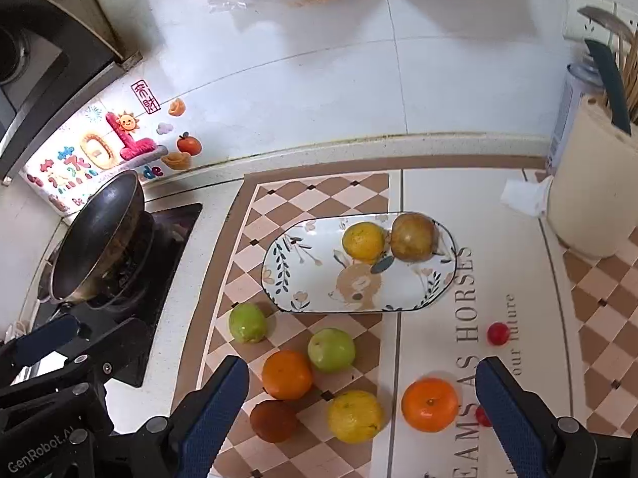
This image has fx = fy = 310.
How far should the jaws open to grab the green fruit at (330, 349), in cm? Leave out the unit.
5.4
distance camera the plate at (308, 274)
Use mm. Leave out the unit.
457
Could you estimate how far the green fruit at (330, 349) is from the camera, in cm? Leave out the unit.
34.5
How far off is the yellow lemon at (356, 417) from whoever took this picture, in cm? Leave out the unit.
29.8
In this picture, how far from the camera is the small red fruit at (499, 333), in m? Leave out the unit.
0.346
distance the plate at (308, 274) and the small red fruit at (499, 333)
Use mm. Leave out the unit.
278
